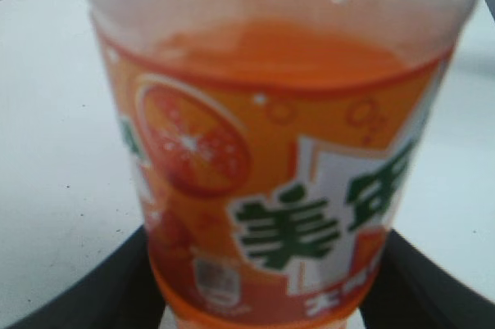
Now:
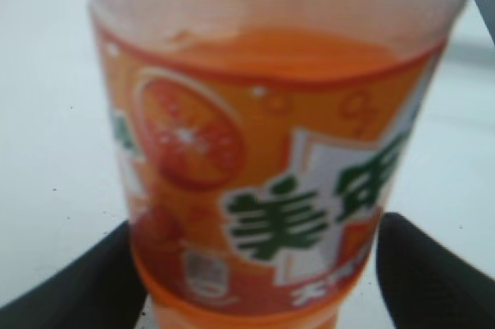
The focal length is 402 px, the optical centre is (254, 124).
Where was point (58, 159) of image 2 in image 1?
[71, 158]
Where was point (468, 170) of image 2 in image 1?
[480, 175]
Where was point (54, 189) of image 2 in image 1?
[67, 187]
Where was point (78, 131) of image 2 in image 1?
[91, 130]
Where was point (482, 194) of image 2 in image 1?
out of view
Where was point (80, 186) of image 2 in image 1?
[93, 184]
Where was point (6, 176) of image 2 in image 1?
[20, 173]
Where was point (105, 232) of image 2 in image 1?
[118, 231]
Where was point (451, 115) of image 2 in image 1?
[462, 121]
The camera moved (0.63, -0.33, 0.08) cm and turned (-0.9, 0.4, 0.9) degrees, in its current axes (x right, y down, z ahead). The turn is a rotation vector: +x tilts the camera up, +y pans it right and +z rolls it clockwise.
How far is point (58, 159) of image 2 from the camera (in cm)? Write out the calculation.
Match in image 1: (71, 158)
Lens distortion: small
With the camera's turn undone = (71, 158) rotated by (0.9, -0.4, -0.9) degrees = (68, 155)
Shift in x = 68 - 58 = 10 px
Pixels from centre = 68 - 254 = -186 px
Depth = (focal length · move right - pixels from centre · move ahead) / shift = (402 · 0.63 - (-186) · 0.08) / 10 = (253.26 - (-14.88)) / 10 = 268.14 / 10 = 26.8 cm
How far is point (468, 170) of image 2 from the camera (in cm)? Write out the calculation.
Match in image 1: (480, 175)
Lens distortion: small
With the camera's turn undone = (480, 175) rotated by (0.9, -0.4, -0.9) degrees = (477, 165)
Shift in x = 477 - 468 = 9 px, too small to triangulate
Estimated depth ≈ 26.4 cm
